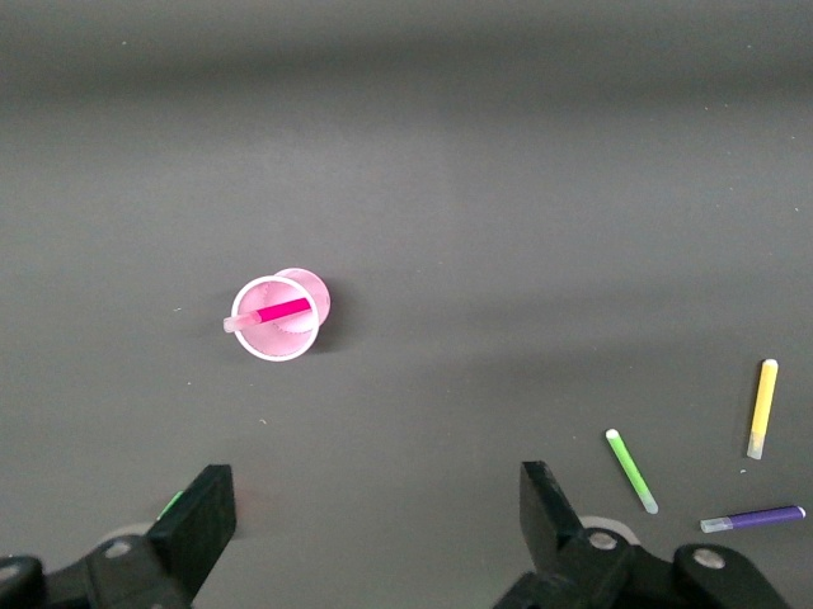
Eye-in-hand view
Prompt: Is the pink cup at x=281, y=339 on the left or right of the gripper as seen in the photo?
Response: left

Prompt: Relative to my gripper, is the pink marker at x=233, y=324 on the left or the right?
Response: left

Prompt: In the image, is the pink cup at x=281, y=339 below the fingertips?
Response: no

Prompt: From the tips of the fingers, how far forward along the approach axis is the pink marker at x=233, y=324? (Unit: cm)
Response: 33.7

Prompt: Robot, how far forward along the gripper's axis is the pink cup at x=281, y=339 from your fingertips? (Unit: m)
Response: 0.399

